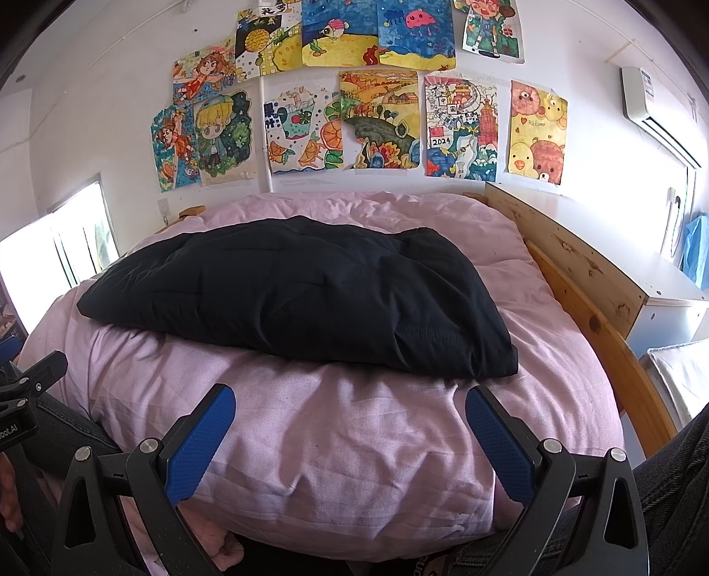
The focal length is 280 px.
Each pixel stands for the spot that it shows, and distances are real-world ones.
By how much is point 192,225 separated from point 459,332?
726 mm

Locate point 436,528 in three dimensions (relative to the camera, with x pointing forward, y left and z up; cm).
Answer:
(13.3, -6.0, -17.0)

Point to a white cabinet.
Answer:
[670,300]

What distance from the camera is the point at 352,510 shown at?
5.84 inches

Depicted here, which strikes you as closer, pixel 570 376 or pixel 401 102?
pixel 570 376

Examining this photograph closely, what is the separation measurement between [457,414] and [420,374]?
45 millimetres

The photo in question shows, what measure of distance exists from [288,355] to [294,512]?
136 millimetres

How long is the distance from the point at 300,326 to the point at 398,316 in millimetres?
75

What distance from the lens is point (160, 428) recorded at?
7.12 inches

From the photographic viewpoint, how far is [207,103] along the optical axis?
757 millimetres

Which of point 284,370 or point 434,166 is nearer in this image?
point 284,370

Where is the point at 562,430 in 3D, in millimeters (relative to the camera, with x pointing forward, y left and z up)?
(160, -179, -117)

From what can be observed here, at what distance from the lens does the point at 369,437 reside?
17.7 centimetres

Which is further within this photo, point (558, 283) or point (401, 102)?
point (401, 102)

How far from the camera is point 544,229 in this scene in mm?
491

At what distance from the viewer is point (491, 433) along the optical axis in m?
0.078

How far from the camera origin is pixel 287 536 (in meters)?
0.150

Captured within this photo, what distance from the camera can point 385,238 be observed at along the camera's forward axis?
1.066ft
